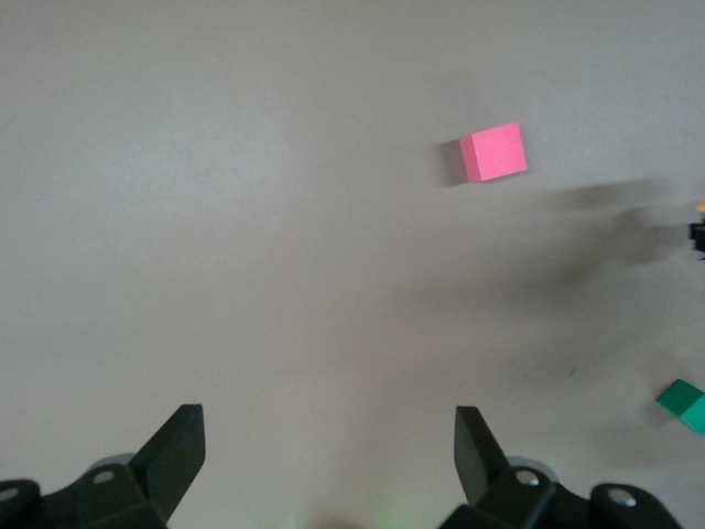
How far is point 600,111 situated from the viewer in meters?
0.572

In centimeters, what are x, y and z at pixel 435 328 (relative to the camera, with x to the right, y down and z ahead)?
(11.7, 8.8, 63.0)

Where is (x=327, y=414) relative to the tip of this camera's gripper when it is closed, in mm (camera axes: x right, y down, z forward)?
(-33, 162, 491)

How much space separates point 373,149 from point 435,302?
0.767 feet

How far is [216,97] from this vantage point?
1.858ft

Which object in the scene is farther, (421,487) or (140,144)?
(421,487)

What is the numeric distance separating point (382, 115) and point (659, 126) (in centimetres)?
37.7

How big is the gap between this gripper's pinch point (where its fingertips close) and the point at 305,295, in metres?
0.459

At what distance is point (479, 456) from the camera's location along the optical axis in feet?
0.383

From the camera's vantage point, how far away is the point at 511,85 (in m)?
0.565

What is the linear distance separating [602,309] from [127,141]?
0.714 metres

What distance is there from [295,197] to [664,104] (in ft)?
1.689

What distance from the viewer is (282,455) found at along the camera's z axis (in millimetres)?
669

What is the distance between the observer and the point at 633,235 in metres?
0.604

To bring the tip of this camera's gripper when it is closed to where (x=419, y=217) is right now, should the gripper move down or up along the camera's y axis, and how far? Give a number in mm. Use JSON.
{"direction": "up", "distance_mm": 134}

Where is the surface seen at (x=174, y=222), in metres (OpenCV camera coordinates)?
(-0.255, -0.066, 0.598)

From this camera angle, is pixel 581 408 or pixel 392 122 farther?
pixel 581 408

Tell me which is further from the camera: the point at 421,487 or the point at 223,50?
the point at 421,487

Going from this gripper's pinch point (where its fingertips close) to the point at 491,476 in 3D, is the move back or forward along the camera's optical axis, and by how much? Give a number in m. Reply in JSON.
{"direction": "back", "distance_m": 0.051}

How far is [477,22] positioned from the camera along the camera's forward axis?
550 millimetres

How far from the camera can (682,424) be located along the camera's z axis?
0.662m

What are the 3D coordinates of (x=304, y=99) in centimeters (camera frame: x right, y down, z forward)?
(-6.8, -22.6, 56.7)

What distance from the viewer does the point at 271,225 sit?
59.9 centimetres

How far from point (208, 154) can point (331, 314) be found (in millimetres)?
280

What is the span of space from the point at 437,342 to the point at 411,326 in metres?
0.047
